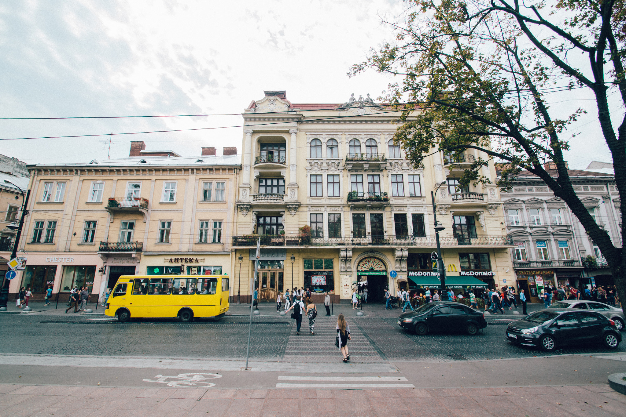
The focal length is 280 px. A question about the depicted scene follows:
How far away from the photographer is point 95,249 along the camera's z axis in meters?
26.0

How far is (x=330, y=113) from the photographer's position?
29.2 meters

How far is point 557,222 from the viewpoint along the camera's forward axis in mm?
28094

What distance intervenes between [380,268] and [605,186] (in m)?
26.0

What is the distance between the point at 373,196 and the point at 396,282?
8284 mm

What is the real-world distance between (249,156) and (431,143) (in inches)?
750

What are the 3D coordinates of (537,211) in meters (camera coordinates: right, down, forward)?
(23.11, 0.30, 28.36)

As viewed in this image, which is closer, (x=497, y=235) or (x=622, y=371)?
(x=622, y=371)

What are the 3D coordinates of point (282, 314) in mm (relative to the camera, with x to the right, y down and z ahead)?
(-2114, 7361, 19125)

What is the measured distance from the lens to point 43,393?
6031mm

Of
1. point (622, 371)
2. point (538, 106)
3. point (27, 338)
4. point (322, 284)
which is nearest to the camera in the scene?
point (622, 371)

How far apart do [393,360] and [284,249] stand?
683 inches

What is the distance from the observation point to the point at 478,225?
88.9ft

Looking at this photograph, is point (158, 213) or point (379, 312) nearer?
point (379, 312)

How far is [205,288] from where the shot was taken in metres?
16.1

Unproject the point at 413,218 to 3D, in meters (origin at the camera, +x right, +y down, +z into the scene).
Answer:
(9.81, 0.97, 26.81)

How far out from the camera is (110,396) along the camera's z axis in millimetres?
5902

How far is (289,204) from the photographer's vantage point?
26.2 meters

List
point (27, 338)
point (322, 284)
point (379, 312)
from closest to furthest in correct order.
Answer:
point (27, 338)
point (379, 312)
point (322, 284)

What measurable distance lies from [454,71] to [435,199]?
50.1 ft

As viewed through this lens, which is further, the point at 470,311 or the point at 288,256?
the point at 288,256

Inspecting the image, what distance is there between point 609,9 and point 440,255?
12981mm

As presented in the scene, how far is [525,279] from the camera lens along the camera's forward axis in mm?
26781
